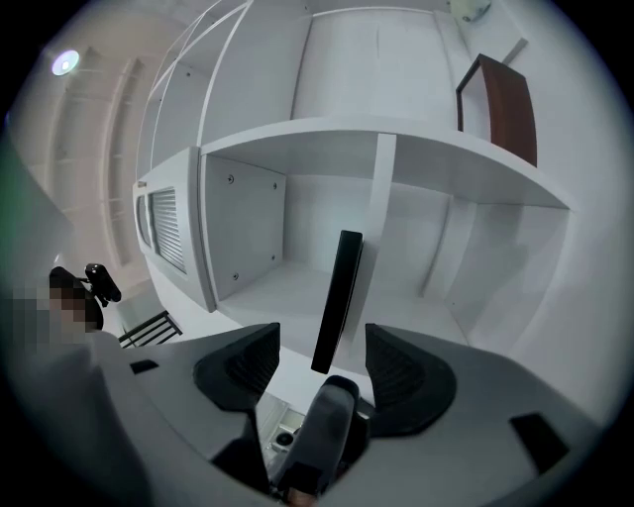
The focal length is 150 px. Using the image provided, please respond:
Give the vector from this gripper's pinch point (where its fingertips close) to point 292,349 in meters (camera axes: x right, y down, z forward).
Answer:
(-0.035, 0.101, 0.106)

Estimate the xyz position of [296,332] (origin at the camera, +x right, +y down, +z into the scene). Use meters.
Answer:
(-0.036, 0.128, 0.222)

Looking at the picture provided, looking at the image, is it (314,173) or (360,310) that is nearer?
(360,310)

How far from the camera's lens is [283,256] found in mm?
472

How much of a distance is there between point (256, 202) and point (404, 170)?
0.286 meters

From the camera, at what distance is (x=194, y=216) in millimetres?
198

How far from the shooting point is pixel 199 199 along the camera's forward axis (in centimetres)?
19.4

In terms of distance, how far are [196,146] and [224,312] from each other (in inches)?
11.85

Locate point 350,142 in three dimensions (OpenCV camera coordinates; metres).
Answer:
(0.032, -0.113, 0.131)

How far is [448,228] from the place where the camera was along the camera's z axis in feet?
0.923

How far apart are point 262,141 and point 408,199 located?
0.317 m

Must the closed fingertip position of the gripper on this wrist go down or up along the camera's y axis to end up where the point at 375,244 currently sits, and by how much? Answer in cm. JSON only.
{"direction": "up", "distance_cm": 6.0}

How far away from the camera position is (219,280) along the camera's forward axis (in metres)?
0.249

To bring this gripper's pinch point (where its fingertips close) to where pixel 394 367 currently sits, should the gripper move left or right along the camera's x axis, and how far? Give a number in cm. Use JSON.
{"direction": "right", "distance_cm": 4.4}

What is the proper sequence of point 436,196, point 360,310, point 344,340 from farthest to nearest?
point 436,196 → point 344,340 → point 360,310

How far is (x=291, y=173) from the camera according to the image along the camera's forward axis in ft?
1.163

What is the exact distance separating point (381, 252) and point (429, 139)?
299 mm

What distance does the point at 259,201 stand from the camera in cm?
30.7

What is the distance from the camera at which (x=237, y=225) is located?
0.266 metres

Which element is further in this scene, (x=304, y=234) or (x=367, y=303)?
(x=304, y=234)

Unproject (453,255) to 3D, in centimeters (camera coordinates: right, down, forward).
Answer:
(32.2, 0.9, 29.0)

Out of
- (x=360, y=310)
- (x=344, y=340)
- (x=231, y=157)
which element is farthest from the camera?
(x=231, y=157)

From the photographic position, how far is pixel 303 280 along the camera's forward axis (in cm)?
37.3

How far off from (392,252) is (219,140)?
1.336ft

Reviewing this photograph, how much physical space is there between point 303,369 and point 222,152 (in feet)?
2.740

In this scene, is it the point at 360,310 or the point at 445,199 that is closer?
the point at 360,310

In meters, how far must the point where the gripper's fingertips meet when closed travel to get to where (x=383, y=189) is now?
0.121
